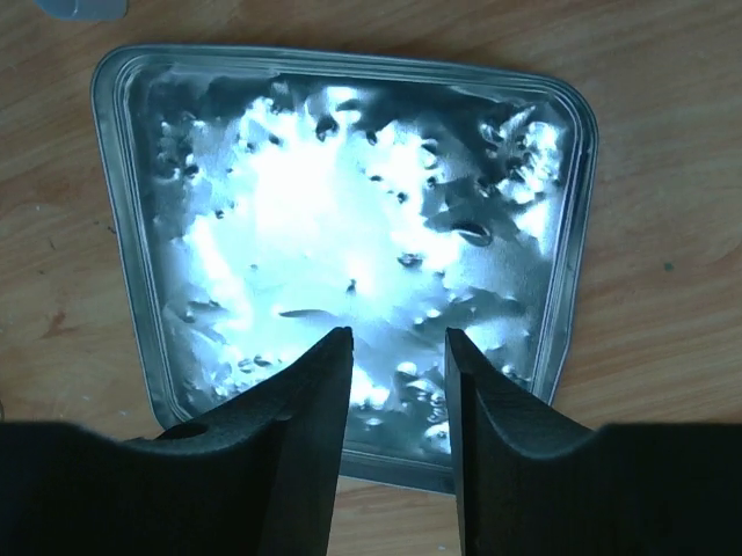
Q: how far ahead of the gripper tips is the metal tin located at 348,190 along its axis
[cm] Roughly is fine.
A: 7
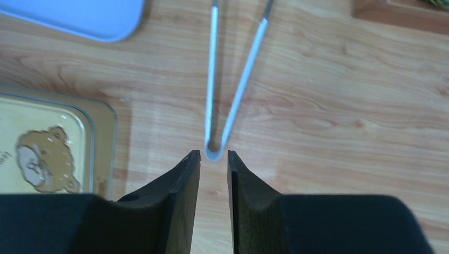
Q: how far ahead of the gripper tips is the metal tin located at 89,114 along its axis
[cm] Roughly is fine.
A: 6
